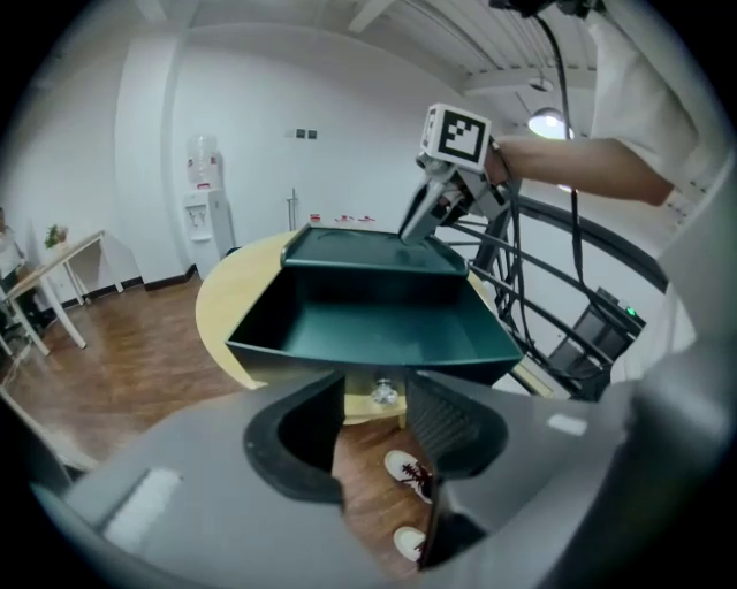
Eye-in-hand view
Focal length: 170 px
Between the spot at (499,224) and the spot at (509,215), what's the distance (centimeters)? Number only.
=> 14.4
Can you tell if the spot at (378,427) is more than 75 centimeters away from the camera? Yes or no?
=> No
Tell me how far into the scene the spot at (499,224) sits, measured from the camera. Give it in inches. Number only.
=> 54.3
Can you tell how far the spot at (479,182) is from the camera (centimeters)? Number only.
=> 16.6
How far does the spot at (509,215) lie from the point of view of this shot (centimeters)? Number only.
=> 131.5
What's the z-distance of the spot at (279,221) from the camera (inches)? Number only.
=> 65.0
